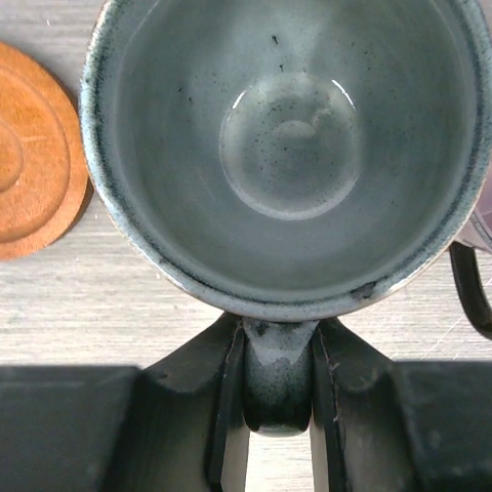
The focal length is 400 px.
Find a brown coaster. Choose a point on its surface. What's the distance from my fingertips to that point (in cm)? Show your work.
Where the fingertips would meet: pixel (279, 298), depth ≈ 14.9 cm
Brown coaster: pixel (26, 176), depth ≈ 20.4 cm
Forward = object depth − fingertip depth = 20.4 − 14.9 = 5.5 cm
Right of the fingertips ≈ -13.0 cm
Down from the fingertips ≈ -5.6 cm
Straight-line distance = √(forward² + right² + down²) = √(5.5² + (-13.0)² + (-5.6)²) = 15.2 cm
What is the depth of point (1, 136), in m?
0.202
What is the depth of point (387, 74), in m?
0.098
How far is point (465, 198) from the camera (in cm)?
7.7
